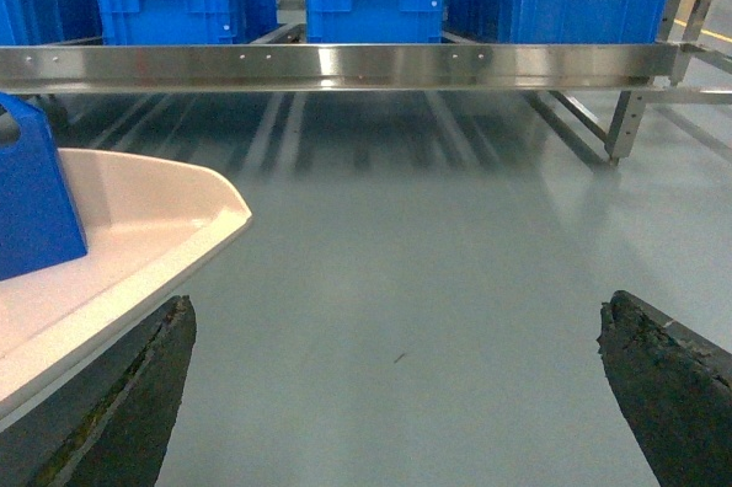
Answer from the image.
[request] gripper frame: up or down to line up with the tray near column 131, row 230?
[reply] Go down.
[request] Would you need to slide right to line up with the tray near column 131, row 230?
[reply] No.
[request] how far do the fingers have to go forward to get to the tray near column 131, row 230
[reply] Around 16.3 centimeters to go.
